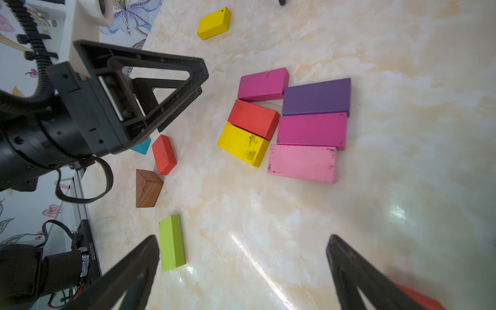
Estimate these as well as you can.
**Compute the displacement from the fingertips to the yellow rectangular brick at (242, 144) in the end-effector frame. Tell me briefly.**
Estimate: 0 cm left, 0 cm up and 12 cm forward.

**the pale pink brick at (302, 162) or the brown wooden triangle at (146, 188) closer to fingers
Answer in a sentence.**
That's the pale pink brick.

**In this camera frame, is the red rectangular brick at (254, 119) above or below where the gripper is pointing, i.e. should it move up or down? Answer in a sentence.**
It has to go up to point at the red rectangular brick at (254, 119).

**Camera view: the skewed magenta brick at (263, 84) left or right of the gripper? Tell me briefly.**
Right, no doubt.

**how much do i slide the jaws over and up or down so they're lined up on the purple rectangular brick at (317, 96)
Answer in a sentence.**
The move is 7 cm right and 6 cm up.

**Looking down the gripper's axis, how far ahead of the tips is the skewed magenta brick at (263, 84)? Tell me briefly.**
15 cm from the fingertips.

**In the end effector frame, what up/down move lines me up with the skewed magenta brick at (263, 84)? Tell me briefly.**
Around 6 cm up, I think.

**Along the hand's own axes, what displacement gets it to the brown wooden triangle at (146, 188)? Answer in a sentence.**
Measured from the fingertips in gripper coordinates, the brown wooden triangle at (146, 188) lies 15 cm left, 8 cm down and 15 cm forward.

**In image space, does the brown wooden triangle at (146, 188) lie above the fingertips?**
Yes.

